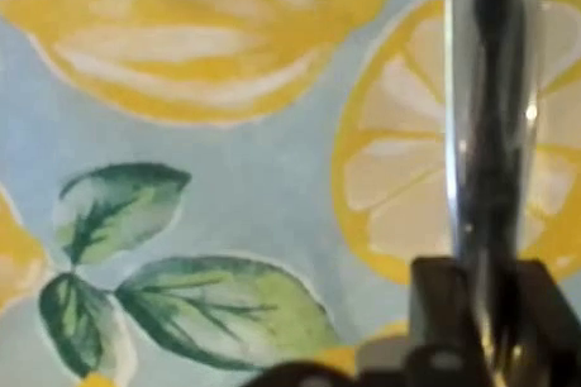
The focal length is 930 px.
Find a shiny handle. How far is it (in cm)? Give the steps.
Position in the image: (496, 13)
Opposite edges: (447, 46), (535, 51)
Size in pixels = sqrt((535 - 447)^2 + (51 - 46)^2) = 88 px
True size ≈ 1.5 cm
Depth = focal length * true size / size in pixels = 930 * 1.5 / 88 = 15.9 cm
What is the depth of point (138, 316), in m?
0.244
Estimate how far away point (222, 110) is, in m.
0.223
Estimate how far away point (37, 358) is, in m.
0.251
